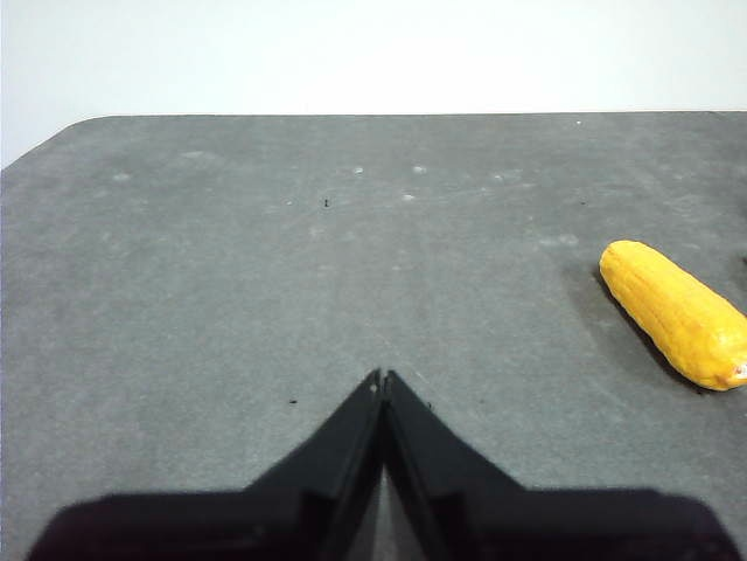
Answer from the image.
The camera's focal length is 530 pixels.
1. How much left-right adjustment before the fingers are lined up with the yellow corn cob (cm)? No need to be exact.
Approximately 16 centimetres to the right.
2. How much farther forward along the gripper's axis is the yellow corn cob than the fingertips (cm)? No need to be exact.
Roughly 15 centimetres.
